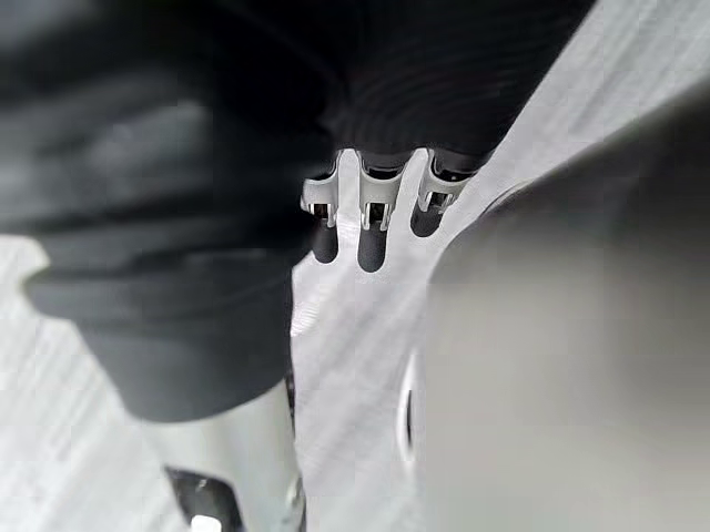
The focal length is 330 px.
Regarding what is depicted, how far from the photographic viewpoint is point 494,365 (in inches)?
6.11

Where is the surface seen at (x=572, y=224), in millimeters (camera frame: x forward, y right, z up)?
(147, 100, 24)

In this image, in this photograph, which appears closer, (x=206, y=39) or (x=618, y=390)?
(x=206, y=39)

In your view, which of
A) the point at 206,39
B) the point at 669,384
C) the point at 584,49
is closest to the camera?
the point at 206,39

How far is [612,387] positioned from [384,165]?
10.3 cm

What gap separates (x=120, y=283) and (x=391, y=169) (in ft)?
0.276

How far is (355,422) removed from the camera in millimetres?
586

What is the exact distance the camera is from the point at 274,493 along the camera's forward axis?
2.40 inches

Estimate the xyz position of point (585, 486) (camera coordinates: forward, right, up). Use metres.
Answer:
(0.112, 0.080, -0.069)

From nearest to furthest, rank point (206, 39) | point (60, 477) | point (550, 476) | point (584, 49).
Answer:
point (206, 39), point (550, 476), point (584, 49), point (60, 477)

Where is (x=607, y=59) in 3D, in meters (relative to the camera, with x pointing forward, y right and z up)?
(0.528, 0.418, 0.353)

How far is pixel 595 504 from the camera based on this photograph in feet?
0.357

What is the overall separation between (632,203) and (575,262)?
0.100 ft

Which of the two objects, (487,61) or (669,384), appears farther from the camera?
(669,384)

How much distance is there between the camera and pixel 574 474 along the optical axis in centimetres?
11.5

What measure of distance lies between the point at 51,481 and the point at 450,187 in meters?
1.360

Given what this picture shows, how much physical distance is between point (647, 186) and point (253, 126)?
6.28 inches

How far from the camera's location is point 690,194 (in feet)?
0.384

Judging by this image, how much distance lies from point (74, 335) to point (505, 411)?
1.301 meters

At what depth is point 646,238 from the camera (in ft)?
0.386

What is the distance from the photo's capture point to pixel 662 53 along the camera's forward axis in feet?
1.619

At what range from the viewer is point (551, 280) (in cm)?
14.1

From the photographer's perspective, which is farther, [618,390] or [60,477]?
[60,477]
